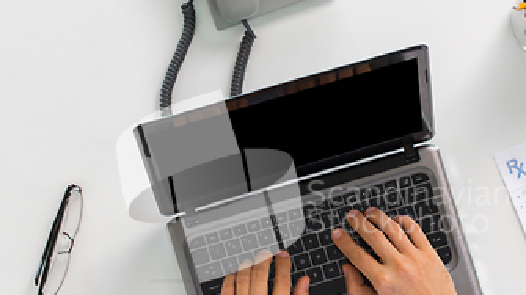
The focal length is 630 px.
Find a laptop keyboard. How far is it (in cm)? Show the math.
Position in the image: (314, 236)
Opposite edges: (198, 270), (437, 201)
Span in pixels = √((437 − 198)² + (270 − 201)²) = 249 px
Real span ≈ 28.0 cm
Distance = focal length × real span / span in pixels = 630 × 28.0 / 249 = 70.8 cm
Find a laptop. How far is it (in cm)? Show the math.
Position in the image: (308, 196)
Opposite edges: (176, 256), (434, 146)
Span in pixels = √((434 − 176)² + (256 − 146)²) = 280 px
Real span ≈ 31.0 cm
Distance = focal length × real span / span in pixels = 630 × 31.0 / 280 = 69.8 cm
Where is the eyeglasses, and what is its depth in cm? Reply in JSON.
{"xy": [60, 244], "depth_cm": 74.6}
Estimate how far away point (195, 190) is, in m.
0.685
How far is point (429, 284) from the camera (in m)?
0.704
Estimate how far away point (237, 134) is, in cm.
64.6
